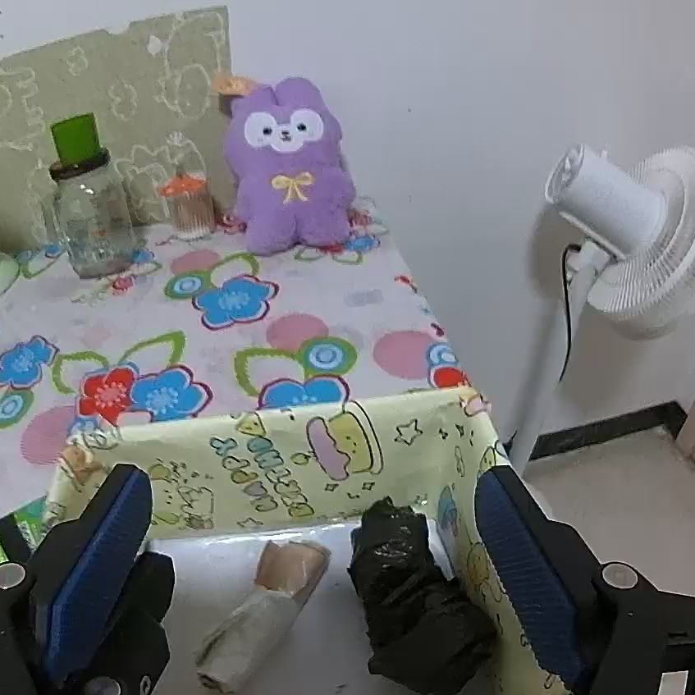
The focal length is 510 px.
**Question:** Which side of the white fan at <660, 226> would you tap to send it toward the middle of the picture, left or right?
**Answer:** right

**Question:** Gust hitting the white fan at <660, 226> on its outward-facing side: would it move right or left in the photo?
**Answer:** left

